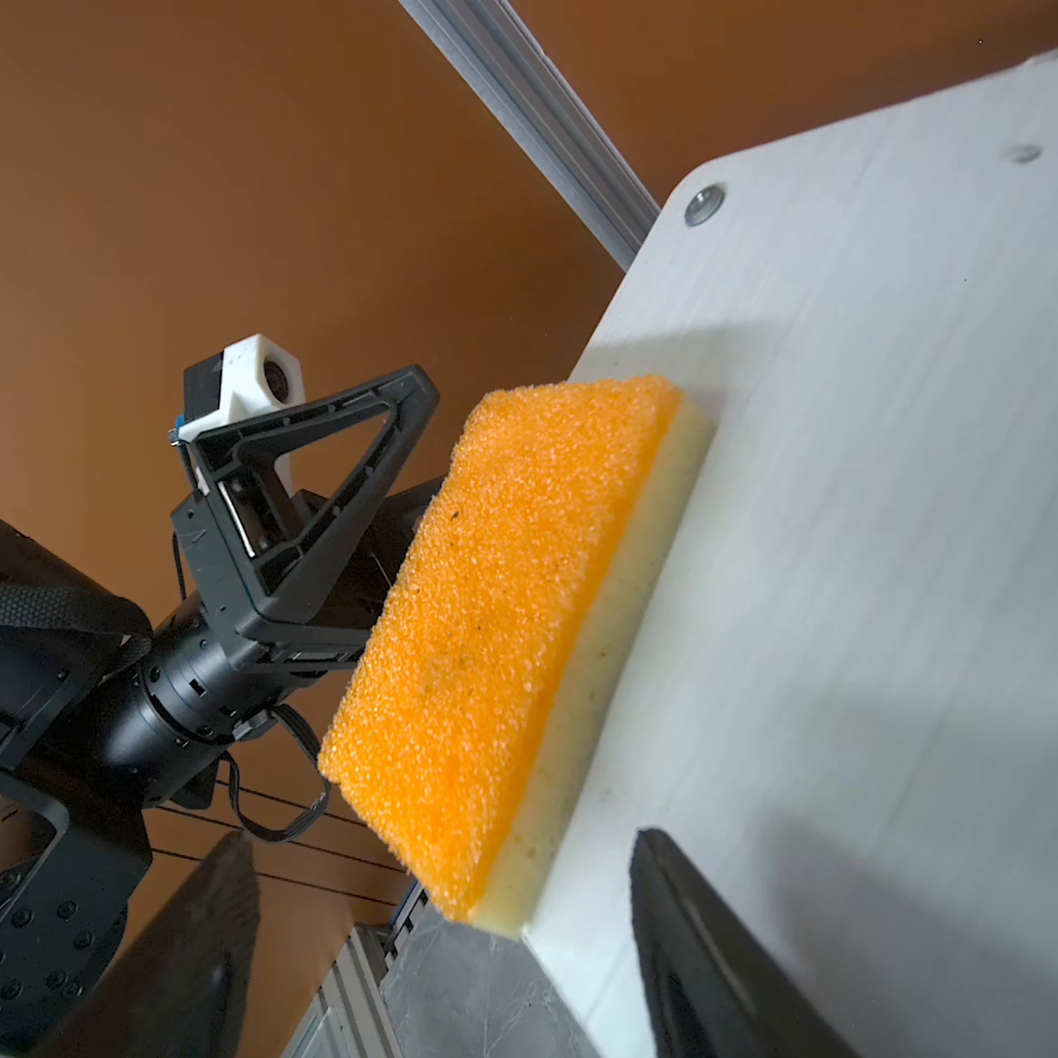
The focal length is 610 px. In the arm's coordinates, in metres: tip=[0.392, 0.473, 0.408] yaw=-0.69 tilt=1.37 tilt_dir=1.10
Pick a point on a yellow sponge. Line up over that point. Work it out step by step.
Yellow sponge: pixel (458, 746)
Spot straight below the gripper: (601, 917)
Offset right in the image ≈ -0.016 m
Offset up in the image ≈ 0.031 m
Image right, in the arm's axes = (cos(yaw), sin(yaw)) = (cos(-0.69), sin(-0.69)) = (0.771, -0.637)
Image up, in the arm's axes = (-sin(yaw), cos(yaw)) = (0.637, 0.771)
Move = offset right · image right + offset up · image up = -0.016 · (0.771, -0.637) + 0.031 · (0.637, 0.771) = (0.007, 0.034) m
Goal = tip + move = (0.392, 0.473) + (0.007, 0.034) = (0.399, 0.507) m
Length of the move = √(0.007² + 0.034²) = 0.035 m
Lined up before the move (within 0.02 m)? 0.035 ≥ 0.02, so no
